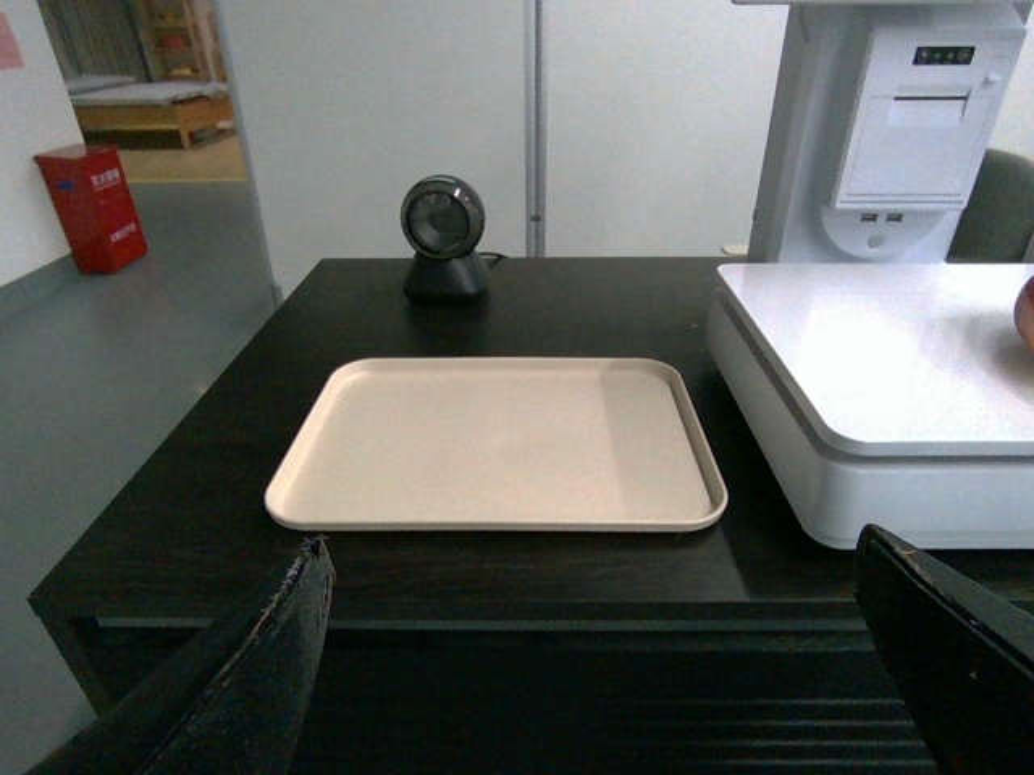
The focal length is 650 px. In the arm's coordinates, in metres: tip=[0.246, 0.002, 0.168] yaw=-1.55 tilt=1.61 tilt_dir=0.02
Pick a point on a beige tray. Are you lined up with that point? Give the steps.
Beige tray: pixel (411, 443)
Going straight down, the gripper lands: below the picture
Gap right in the picture ≈ -0.096 m
Gap up in the picture ≈ 0.344 m
Picture right, in the arm's axes = (cos(yaw), sin(yaw)) = (cos(-1.55), sin(-1.55)) = (0.021, -1.000)
Picture up, in the arm's axes = (-sin(yaw), cos(yaw)) = (1.000, 0.021)
Move = gap right · picture right + gap up · picture up = -0.096 · (0.021, -1.000) + 0.344 · (1.000, 0.021) = (0.342, 0.103) m
Target = tip + move = (0.246, 0.002) + (0.342, 0.103) = (0.588, 0.105) m
Length of the move = √(0.342² + 0.103²) = 0.357 m
Lined up (within 0.02 m)? 0.357 ≥ 0.02, so no
